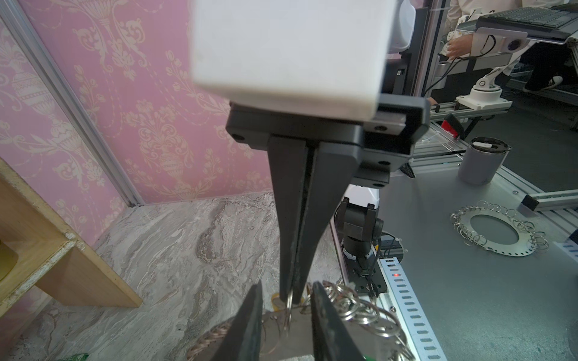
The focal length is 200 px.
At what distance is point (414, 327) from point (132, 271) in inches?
25.60

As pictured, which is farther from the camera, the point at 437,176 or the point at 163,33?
the point at 437,176

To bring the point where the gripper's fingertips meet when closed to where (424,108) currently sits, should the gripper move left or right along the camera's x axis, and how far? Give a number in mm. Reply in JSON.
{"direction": "right", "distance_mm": 64}

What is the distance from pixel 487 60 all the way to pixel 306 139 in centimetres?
75.1

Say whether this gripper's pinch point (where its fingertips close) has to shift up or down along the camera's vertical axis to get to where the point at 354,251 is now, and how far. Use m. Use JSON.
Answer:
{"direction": "down", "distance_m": 0.103}

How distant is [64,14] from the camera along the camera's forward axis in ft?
1.64

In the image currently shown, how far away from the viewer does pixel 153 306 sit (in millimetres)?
449

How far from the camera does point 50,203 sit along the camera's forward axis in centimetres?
54.2

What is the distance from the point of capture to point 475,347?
13.04 inches

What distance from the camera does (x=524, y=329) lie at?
340 millimetres

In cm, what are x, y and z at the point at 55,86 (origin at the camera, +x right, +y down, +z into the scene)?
(-63.4, -23.2, 55.6)

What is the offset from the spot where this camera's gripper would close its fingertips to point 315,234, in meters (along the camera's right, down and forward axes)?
(0.015, -0.025, 0.006)

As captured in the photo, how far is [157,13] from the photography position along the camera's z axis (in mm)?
502

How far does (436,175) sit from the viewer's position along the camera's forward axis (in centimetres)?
66.5

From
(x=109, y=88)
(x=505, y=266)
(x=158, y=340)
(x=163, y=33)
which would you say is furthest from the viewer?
(x=109, y=88)

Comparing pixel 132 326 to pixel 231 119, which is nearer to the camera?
pixel 231 119

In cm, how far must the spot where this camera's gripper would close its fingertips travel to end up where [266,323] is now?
3.0

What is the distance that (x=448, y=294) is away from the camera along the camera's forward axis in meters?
0.39

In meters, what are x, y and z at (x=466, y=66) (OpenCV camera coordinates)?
(0.489, -0.280, 0.549)

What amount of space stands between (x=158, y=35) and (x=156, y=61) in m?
0.06

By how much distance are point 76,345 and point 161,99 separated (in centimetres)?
57.5

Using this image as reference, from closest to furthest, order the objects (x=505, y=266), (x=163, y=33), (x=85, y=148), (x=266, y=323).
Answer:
(x=266, y=323) < (x=505, y=266) < (x=163, y=33) < (x=85, y=148)

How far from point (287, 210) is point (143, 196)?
894 mm

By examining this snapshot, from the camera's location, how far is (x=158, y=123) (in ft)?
2.13

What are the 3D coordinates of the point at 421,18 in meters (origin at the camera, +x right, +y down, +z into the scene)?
(0.330, -0.364, 0.496)

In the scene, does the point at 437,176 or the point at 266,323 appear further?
the point at 437,176

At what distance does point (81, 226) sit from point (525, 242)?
45.85 inches
